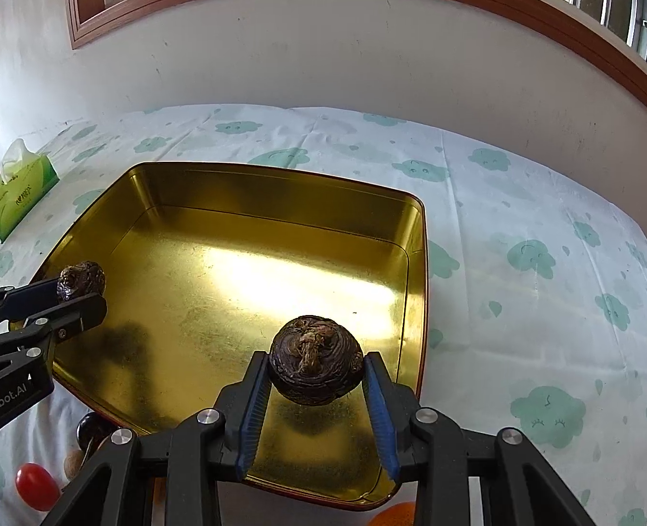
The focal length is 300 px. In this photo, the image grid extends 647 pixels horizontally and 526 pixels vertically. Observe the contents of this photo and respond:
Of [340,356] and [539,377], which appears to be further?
[539,377]

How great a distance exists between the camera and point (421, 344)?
0.115 meters

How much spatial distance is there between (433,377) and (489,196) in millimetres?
223

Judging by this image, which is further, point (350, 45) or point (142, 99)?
point (142, 99)

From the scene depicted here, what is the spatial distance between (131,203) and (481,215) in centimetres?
32.5

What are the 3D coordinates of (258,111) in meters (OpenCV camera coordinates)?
(-0.093, -0.226, 0.392)

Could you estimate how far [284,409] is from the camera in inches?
5.47

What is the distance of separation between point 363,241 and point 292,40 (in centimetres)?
45.1

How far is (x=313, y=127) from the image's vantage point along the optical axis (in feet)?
1.168

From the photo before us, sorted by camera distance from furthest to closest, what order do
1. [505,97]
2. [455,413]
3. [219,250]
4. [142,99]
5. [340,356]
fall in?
[142,99]
[505,97]
[219,250]
[455,413]
[340,356]

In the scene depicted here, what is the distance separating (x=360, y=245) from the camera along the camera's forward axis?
0.717ft

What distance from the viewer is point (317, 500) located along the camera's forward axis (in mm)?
75

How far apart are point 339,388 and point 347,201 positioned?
0.424 ft

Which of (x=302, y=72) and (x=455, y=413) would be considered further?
(x=302, y=72)

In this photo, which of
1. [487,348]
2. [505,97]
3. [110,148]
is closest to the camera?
[487,348]

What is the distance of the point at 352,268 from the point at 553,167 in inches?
21.42

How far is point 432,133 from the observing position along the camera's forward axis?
1.206ft

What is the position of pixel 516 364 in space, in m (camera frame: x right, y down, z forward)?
(0.129, 0.065, 0.158)

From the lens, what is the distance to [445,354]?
0.164 metres

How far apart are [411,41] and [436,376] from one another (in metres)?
0.504

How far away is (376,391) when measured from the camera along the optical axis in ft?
0.294

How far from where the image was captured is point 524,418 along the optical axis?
5.24 inches

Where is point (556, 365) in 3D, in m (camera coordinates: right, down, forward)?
(0.170, 0.070, 0.156)
